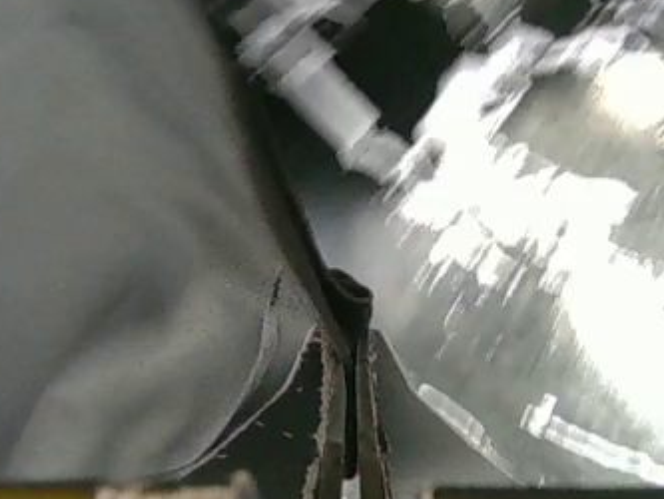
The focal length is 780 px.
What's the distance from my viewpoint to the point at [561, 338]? 0.188m
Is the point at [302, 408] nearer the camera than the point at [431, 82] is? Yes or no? Yes
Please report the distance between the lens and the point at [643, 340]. 0.177m
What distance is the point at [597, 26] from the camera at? 0.127m
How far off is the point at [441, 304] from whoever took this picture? 0.197m
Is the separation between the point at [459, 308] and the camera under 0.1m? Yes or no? No
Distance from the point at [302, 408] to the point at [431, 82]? 0.074m
